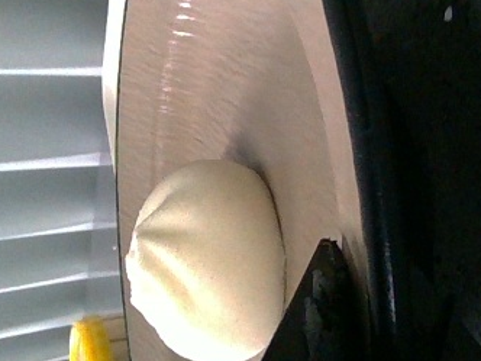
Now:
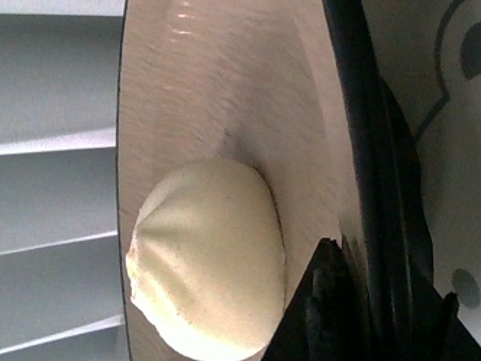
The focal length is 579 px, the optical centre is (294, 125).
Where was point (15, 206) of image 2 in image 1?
[17, 37]
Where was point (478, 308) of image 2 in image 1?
out of view
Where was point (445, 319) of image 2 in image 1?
on the gripper
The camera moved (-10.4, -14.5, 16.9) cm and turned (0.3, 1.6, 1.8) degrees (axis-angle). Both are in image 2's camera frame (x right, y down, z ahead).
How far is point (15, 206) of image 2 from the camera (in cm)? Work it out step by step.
In image 1: (17, 37)
Lens distortion: small
With the camera's turn undone = (17, 37) rotated by (-0.3, -1.6, -1.8) degrees = (-6, 48)
Parallax in y = 48 - 206 = -158 px
Pixels from centre = 48 - 125 = -77 px
Depth = (focal length × move down - pixels from centre × move ahead) / parallax = (579 × (-14.5) - (-77) × 16.9) / (-158) = (-8395.5 - (-1301.3)) / (-158) = -7094.2 / (-158) = 44.9 cm
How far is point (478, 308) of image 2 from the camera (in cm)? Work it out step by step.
In image 1: out of view, so can't triangulate
Depth by eye ≈ 14.2 cm
